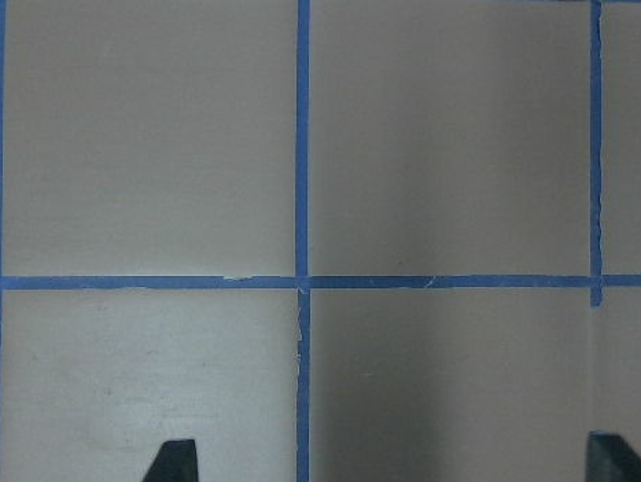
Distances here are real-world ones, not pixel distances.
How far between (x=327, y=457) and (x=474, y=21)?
37.5 cm

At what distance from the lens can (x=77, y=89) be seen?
50.7cm

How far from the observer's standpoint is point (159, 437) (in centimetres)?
51.0

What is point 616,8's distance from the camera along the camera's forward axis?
1.715 ft

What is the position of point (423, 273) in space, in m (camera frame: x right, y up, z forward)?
(0.084, -0.027, 0.518)

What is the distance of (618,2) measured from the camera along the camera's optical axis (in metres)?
0.52

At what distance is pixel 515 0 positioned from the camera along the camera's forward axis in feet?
1.71

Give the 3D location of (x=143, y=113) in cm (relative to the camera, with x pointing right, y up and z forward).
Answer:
(-14.1, 10.2, 50.9)

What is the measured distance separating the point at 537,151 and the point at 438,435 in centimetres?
24.6

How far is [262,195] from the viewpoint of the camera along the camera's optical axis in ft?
1.68

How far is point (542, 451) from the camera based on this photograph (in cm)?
52.1

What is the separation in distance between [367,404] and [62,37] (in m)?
0.38

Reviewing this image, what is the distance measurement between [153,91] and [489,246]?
299 mm

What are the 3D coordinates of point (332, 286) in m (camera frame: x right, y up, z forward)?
(0.010, -0.037, 0.515)

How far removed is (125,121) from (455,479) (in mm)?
391

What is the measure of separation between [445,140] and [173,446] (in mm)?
418

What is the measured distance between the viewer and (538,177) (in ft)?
1.71

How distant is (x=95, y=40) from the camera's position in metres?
0.51
